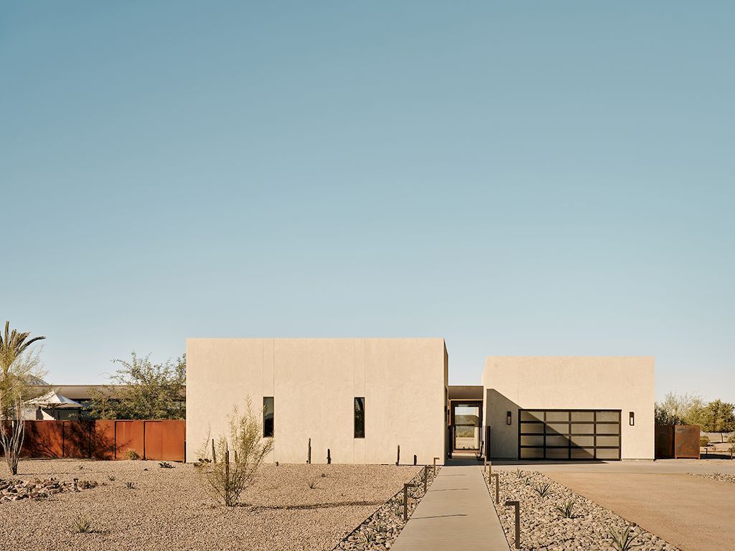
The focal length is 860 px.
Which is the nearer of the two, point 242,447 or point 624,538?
point 624,538

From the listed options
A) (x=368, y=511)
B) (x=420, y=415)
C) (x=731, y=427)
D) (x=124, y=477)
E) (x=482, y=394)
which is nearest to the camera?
(x=368, y=511)

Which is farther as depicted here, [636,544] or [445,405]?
[445,405]

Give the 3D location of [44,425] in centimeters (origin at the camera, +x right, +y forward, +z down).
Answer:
(-1393, 3719, 649)

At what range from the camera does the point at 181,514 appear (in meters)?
17.1

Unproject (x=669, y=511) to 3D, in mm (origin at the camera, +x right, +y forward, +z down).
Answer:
(6607, 18859, 5161)

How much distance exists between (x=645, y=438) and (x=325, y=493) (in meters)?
20.5

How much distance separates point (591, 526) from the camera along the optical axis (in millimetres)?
16125

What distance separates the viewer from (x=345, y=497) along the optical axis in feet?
67.1

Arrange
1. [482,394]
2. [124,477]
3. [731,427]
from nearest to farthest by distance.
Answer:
[124,477]
[482,394]
[731,427]

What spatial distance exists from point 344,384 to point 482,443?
38.1ft

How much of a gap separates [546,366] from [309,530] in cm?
2429

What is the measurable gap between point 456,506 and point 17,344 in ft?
95.7

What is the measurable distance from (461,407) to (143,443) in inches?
940

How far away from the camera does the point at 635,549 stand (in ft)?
45.3

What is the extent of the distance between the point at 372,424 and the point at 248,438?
14.2m

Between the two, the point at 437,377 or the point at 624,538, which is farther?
the point at 437,377

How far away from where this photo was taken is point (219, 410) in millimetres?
32875

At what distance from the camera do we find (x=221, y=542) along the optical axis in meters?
13.8

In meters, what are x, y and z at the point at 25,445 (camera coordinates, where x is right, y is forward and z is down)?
(-14.75, 37.16, 7.32)

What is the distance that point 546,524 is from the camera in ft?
53.9

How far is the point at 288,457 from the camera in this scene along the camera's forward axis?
106 feet

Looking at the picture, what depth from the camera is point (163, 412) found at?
48.4 meters
